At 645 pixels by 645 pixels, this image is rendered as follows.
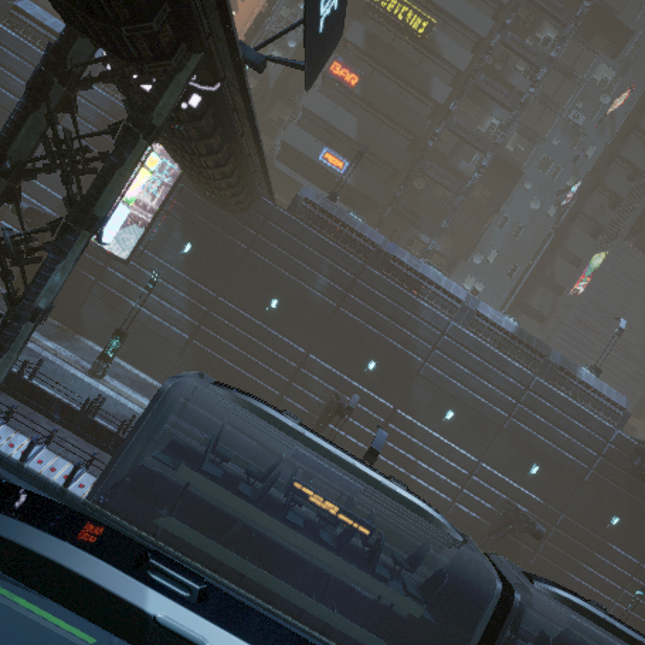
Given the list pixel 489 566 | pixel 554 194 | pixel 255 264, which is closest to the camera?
pixel 489 566

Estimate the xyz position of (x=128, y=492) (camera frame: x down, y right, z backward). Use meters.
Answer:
(4.10, -4.64, -10.68)

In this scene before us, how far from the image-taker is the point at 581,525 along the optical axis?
26.6m

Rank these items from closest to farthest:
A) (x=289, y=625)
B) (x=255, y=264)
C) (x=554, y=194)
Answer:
(x=289, y=625) < (x=255, y=264) < (x=554, y=194)

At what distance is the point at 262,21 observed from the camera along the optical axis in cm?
3868

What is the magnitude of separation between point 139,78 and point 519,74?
36669 millimetres

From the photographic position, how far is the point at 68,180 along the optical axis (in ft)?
40.1

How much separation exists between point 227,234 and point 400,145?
17.8 m

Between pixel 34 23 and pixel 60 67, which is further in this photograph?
pixel 34 23

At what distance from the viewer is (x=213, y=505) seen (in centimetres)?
1082

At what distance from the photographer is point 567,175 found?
39.4 m

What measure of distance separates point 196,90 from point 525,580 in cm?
3022

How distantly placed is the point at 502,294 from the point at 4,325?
3611 cm

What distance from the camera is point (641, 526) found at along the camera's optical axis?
26549mm

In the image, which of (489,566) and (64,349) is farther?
(64,349)

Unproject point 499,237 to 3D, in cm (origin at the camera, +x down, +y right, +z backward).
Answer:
(-713, 1520, -3911)

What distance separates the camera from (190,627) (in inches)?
108

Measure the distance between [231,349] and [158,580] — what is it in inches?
910

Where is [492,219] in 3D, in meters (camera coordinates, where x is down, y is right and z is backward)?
(-9.01, 15.11, -40.62)

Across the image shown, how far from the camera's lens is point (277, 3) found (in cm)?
3668

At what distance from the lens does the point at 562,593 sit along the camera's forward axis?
960cm

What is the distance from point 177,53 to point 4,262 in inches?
274
